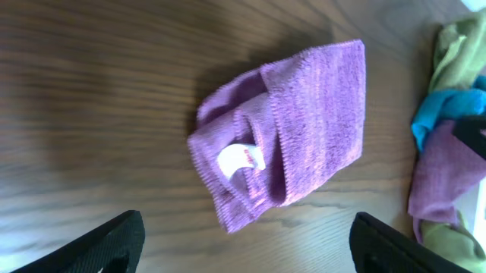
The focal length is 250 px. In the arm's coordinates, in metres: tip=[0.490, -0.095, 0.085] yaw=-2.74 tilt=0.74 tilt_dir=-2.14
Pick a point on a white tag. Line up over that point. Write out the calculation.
White tag: at (240, 155)
Spot straight below the gripper: (162, 178)
Offset right in the image ≈ 0.045 m
Offset up in the image ≈ 0.016 m
Image right, in the arm's axes = (cos(yaw), sin(yaw)) = (cos(-2.74), sin(-2.74)) = (-0.920, -0.391)
Image up, in the arm's axes = (-sin(yaw), cos(yaw)) = (0.391, -0.920)
Move = offset right × image right + offset up × image up = 0.045 × (-0.920, -0.391) + 0.016 × (0.391, -0.920) = (-0.035, -0.032) m
New position = tip + move = (0.490, -0.095) + (-0.035, -0.032) = (0.455, -0.127) m
Distance to move = √((-0.035)² + (-0.032)²) = 0.047 m
Lined up to begin with (within 0.02 m)? 0.047 ≥ 0.02, so no
